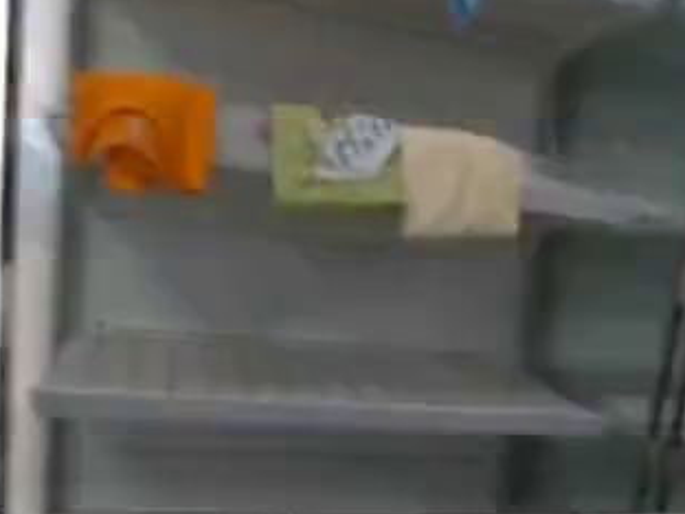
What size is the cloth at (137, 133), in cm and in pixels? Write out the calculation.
Physical size ≈ 17.9 cm
Opposite edges: (70, 131), (213, 136)
Size in pixels = sqrt((213 - 70)^2 + (136 - 131)^2) = 143 px
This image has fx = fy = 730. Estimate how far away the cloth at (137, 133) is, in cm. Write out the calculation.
Depth = focal length * physical size / size in pixels = 730 * 17.9 / 143 = 91.4 cm
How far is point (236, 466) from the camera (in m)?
1.441
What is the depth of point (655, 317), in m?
1.623
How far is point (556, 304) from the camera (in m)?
1.522
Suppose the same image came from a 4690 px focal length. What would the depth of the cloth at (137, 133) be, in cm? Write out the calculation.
Depth = focal length * physical size / size in pixels = 4690 * 17.9 / 143 = 587.1 cm
